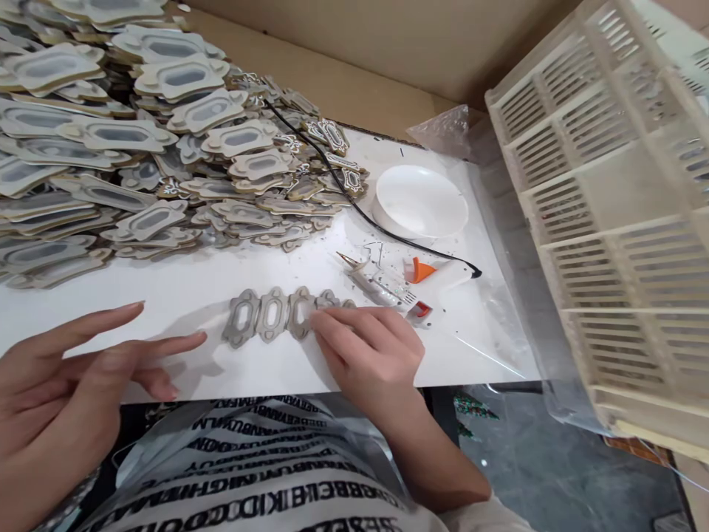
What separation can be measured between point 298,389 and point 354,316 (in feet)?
0.345

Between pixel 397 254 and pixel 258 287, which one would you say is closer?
pixel 258 287

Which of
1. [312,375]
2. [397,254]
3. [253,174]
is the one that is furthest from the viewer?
[397,254]

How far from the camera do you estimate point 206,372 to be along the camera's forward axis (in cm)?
17.4

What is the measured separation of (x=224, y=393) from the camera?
0.572 ft

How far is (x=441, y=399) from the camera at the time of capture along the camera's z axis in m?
0.384

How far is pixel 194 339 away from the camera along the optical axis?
0.428 ft

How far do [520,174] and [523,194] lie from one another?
0.126 ft

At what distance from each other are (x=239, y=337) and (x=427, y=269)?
0.669 feet

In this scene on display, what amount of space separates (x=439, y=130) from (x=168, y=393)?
49.7 cm

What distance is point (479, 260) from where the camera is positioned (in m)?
0.323

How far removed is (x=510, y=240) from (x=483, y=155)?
0.606 ft

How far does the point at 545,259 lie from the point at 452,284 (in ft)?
0.378

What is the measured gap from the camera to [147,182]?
0.530ft

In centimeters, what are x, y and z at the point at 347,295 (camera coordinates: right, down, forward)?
(-0.8, 4.0, 23.6)

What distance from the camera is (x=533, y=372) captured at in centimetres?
29.5

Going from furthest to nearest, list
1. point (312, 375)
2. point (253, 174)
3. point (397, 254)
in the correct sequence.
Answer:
1. point (397, 254)
2. point (312, 375)
3. point (253, 174)

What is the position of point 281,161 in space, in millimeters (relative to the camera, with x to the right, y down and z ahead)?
(-61, -116, 187)

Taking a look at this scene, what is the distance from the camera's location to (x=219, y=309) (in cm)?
18.9

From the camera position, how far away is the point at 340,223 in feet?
0.860

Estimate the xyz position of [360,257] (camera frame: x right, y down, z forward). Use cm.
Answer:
(0.6, -1.3, 25.9)
